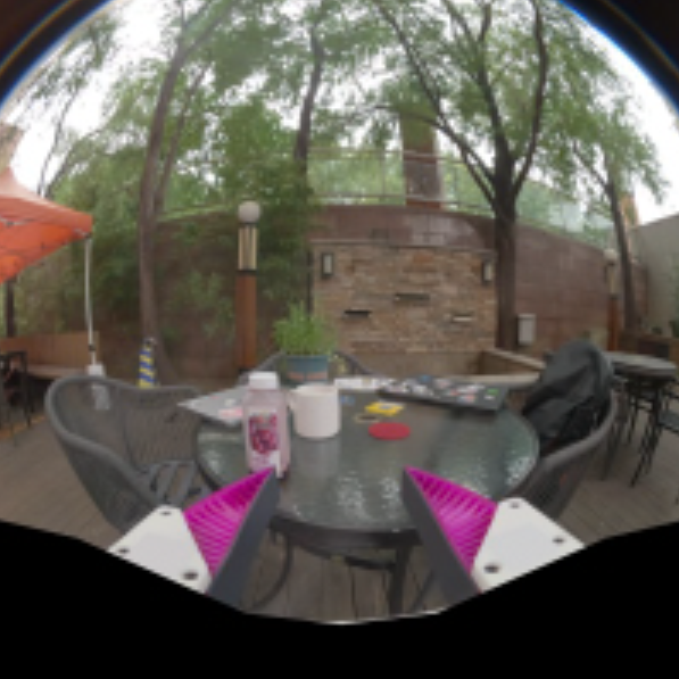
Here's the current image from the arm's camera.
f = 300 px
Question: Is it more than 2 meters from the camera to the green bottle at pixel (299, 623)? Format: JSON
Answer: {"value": null}

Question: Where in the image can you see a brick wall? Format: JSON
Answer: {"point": [404, 288]}

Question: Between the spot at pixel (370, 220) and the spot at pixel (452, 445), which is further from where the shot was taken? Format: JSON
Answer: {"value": "spot at pixel (370, 220)"}

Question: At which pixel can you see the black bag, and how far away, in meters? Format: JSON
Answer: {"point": [574, 394], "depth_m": 0.66}

